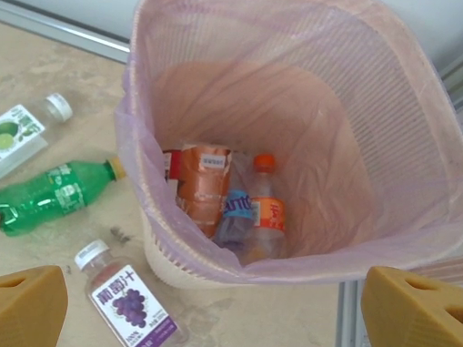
The TCP must translate sideways to align with the green bottle at (66,188), by 7.0 inches to the left.
To be level with the green bottle at (66,188), the gripper must still advance 11.5 inches.
